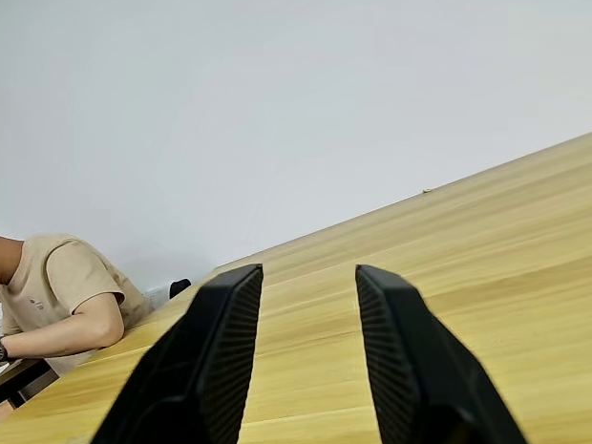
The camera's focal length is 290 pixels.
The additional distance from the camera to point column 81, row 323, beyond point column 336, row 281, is 16.7 cm.
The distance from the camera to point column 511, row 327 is 20.3 cm.
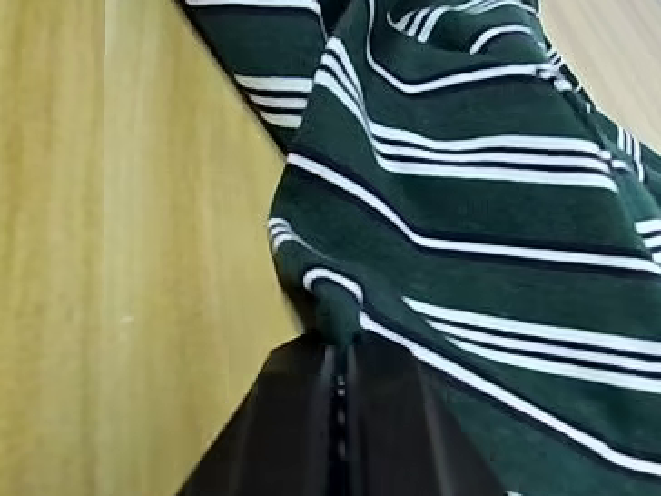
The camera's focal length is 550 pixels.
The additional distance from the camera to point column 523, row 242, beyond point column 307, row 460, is 5.7 cm.
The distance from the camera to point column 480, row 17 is 16.0 cm.
